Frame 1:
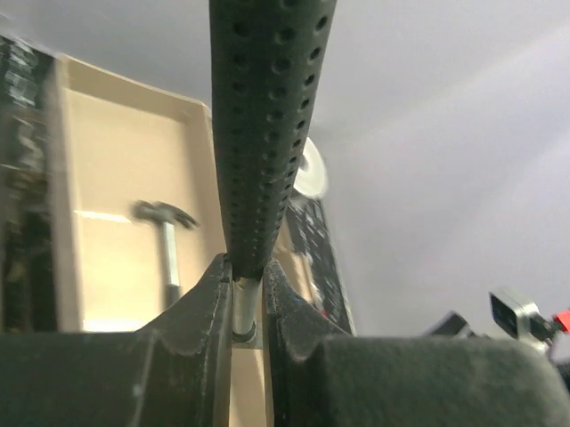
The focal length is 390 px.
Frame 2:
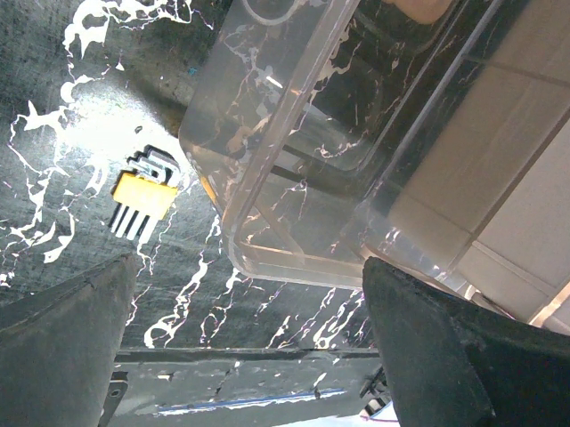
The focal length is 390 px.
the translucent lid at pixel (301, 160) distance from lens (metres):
0.286
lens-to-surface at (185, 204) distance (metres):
0.250
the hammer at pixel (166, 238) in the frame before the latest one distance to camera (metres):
0.378
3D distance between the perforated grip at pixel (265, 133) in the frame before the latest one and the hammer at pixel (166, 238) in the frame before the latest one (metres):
0.323
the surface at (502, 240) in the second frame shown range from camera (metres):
0.199
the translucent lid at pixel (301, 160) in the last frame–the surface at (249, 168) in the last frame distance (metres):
0.146
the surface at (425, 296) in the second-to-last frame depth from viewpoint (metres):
0.902
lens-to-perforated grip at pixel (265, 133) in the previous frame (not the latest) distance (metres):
0.079
